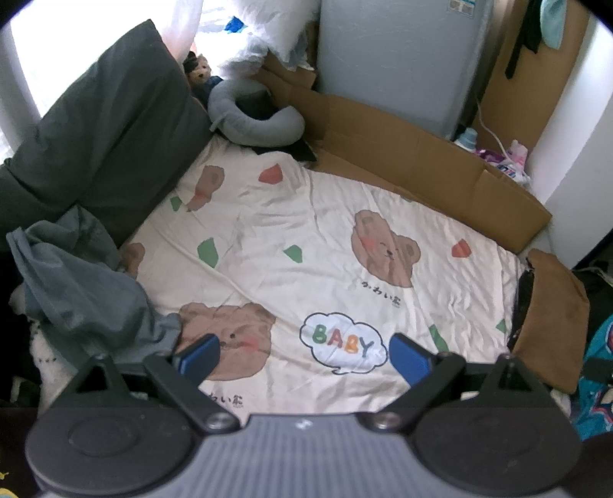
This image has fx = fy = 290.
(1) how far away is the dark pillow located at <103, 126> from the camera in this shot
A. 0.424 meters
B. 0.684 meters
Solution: A. 0.424 meters
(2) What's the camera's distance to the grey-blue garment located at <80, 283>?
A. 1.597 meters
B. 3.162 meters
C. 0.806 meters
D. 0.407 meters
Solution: D. 0.407 meters
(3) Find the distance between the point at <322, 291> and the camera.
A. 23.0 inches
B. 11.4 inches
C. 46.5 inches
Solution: A. 23.0 inches
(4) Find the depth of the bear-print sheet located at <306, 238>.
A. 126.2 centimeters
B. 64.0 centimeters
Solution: B. 64.0 centimeters
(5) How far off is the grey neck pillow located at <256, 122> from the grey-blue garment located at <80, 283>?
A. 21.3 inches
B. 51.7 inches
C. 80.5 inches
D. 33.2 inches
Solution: A. 21.3 inches
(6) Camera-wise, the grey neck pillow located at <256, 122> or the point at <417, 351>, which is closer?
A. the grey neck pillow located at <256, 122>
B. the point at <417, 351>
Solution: B. the point at <417, 351>
